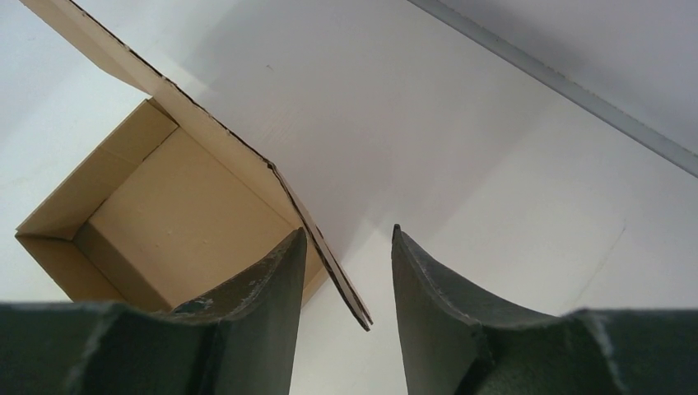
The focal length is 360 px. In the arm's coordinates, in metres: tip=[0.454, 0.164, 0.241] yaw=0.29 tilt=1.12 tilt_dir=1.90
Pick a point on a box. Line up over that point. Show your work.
Box: at (175, 206)
Where the gripper would land: (367, 262)
Gap right in the image ≈ -0.217 m
Gap up in the image ≈ 0.064 m
Image right, in the arm's axes = (cos(yaw), sin(yaw)) = (cos(0.29), sin(0.29)) = (0.958, 0.286)
Image up, in the arm's axes = (-sin(yaw), cos(yaw)) = (-0.286, 0.958)
Move = gap right * image right + gap up * image up = -0.217 * (0.958, 0.286) + 0.064 * (-0.286, 0.958) = (-0.226, -0.001) m
Target = tip + move = (0.454, 0.164) + (-0.226, -0.001) = (0.228, 0.163) m
Distance to move = sqrt((-0.226)^2 + (-0.001)^2) = 0.226 m
Lined up before the move (within 0.02 m)? 0.226 >= 0.02, so no
